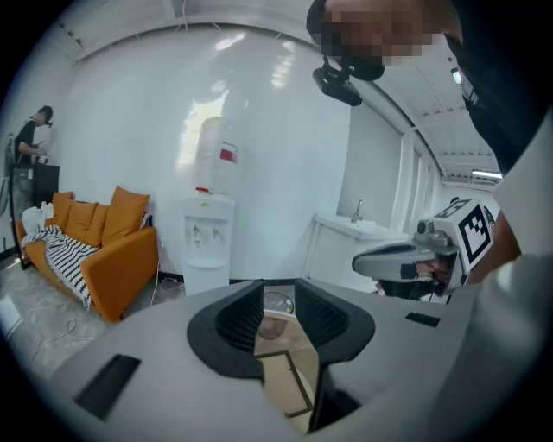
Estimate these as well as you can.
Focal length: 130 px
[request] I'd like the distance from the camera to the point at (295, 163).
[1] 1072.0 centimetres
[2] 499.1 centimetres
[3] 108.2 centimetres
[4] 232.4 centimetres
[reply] 3
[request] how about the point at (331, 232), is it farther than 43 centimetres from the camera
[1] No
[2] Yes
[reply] 2
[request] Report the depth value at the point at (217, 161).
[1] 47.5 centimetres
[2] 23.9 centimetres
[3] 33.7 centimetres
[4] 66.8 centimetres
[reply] 4
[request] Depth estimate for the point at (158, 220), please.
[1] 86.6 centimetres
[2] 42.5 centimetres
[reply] 1
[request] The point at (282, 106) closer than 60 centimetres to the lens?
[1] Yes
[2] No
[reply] 2
